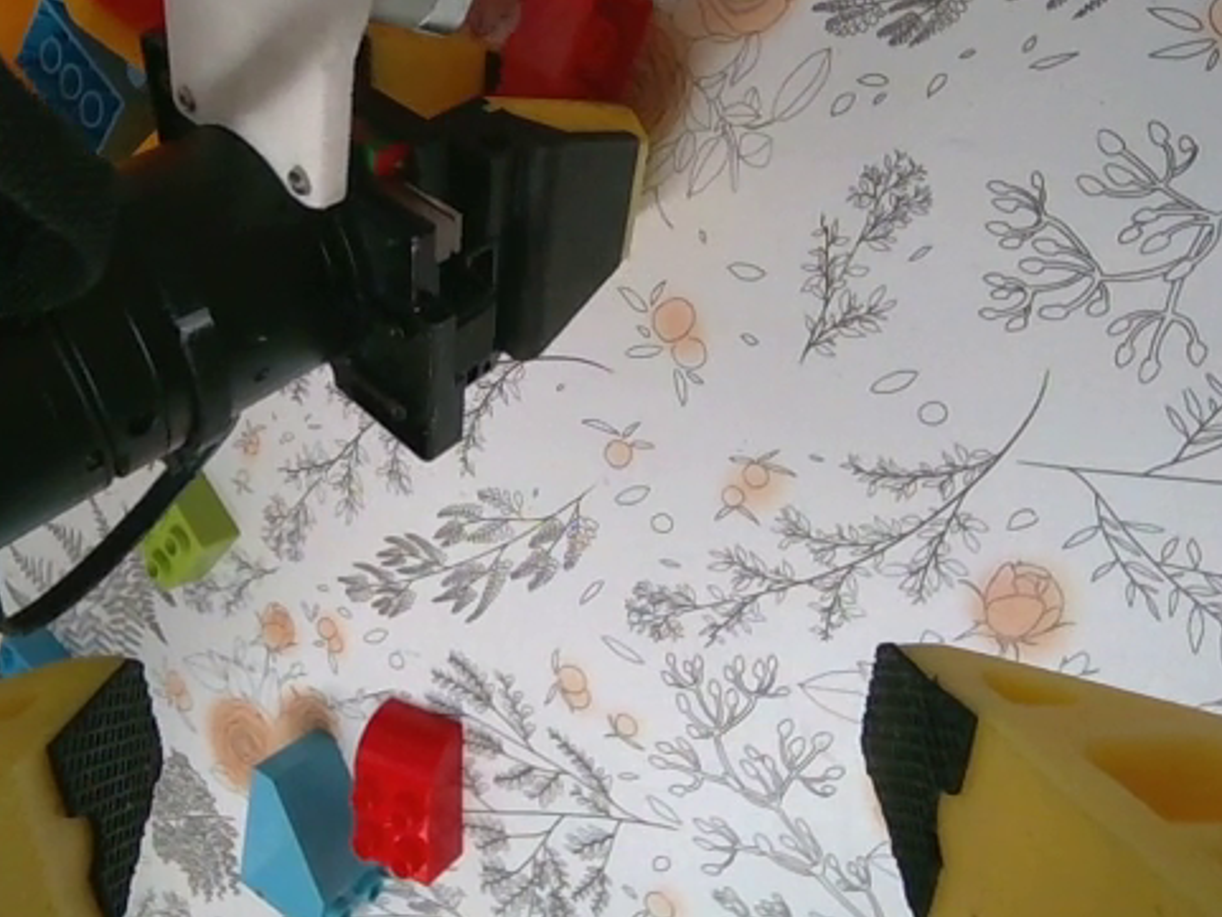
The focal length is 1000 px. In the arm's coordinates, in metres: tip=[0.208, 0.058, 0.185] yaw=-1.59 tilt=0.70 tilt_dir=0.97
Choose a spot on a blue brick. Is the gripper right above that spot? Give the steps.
Blue brick: pixel (301, 864)
Spot straight below the gripper: (920, 412)
Gap right in the picture: about -0.184 m
Gap up in the picture: about -0.165 m
Picture right, in the arm's axes = (cos(yaw), sin(yaw)) = (cos(-1.59), sin(-1.59)) = (-0.019, -1.000)
Picture up, in the arm's axes = (-sin(yaw), cos(yaw)) = (1.000, -0.019)
Move = gap right * picture right + gap up * picture up = -0.184 * (-0.019, -1.000) + (-0.165) * (1.000, -0.019) = (-0.162, 0.187) m
Target = tip + move = (0.208, 0.058) + (-0.162, 0.187) = (0.046, 0.245) m
Distance to move = sqrt((-0.162)^2 + 0.187^2) = 0.247 m
Lined up (within 0.02 m)? 0.247 >= 0.02, so no
